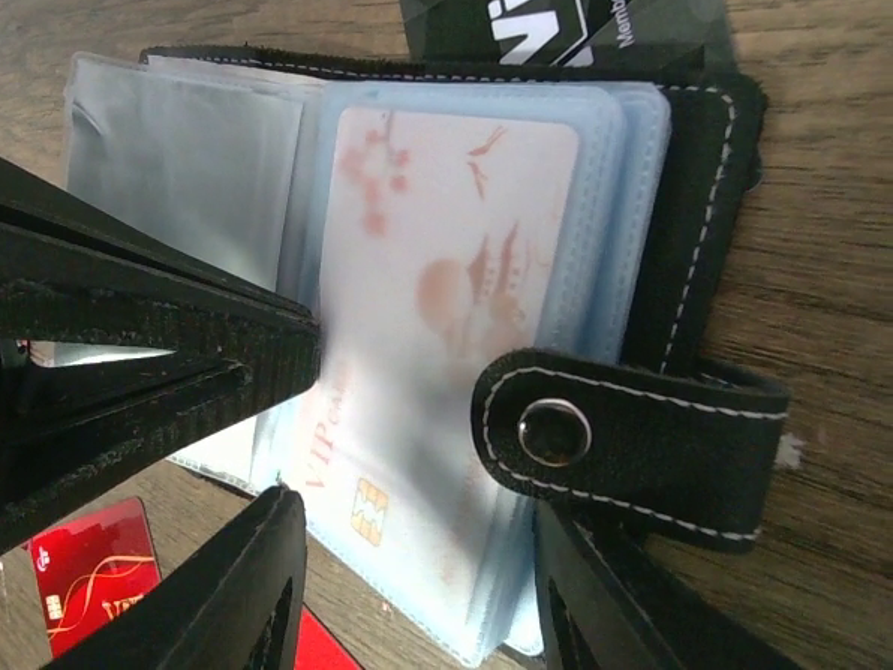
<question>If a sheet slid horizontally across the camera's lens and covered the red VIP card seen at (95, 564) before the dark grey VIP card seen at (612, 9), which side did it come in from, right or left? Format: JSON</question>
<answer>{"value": "left"}</answer>
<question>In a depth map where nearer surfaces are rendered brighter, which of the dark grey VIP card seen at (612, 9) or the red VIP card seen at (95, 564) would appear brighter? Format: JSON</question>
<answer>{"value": "the dark grey VIP card"}</answer>
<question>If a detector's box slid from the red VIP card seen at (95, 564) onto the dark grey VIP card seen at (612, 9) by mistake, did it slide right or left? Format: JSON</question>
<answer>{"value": "right"}</answer>
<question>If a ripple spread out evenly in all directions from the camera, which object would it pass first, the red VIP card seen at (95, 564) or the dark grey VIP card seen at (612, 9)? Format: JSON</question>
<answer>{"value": "the dark grey VIP card"}</answer>
